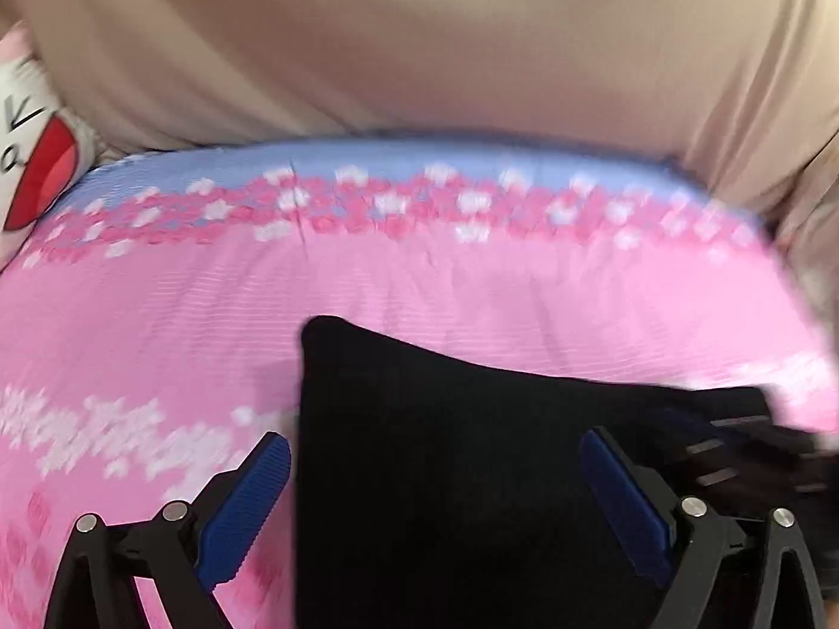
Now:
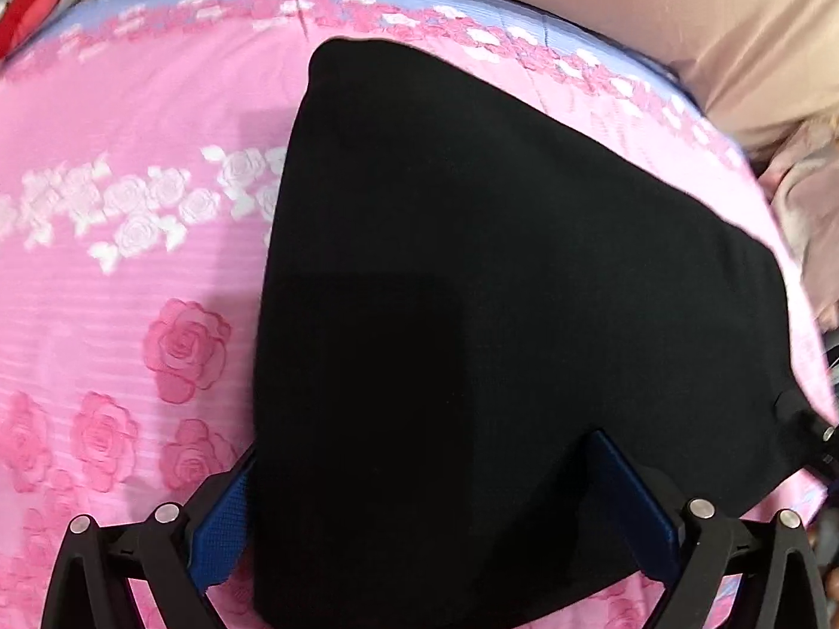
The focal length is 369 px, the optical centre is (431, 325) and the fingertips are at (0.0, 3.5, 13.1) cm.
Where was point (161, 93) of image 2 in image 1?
[187, 331]
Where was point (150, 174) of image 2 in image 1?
[196, 431]
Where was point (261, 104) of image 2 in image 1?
[272, 355]
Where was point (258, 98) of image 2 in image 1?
[270, 346]
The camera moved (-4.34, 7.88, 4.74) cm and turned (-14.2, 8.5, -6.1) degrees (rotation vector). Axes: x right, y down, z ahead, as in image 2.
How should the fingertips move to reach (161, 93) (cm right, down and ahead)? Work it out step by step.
In image 1: (187, 331)
Lens distortion: too large to triangulate
Depth ≈ 15.4 cm
Right of the camera ≈ -17.5 cm
Down from the camera ≈ -15.1 cm
Offset = (right, down, depth) − fingertips = (-17.5, -15.1, 15.4) − (0.0, 3.5, 13.1) = (-17.5, -18.6, 2.3) cm
Would the fingertips close on that exact spot? no
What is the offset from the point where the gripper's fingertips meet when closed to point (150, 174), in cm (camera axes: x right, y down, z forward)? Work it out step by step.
In image 1: (196, 431)
Lens distortion: too large to triangulate
Depth ≈ 13.3 cm
Right of the camera ≈ -14.1 cm
Down from the camera ≈ -7.6 cm
Offset = (right, down, depth) − fingertips = (-14.1, -7.6, 13.3) − (0.0, 3.5, 13.1) = (-14.1, -11.1, 0.2) cm
Would the fingertips close on that exact spot? no
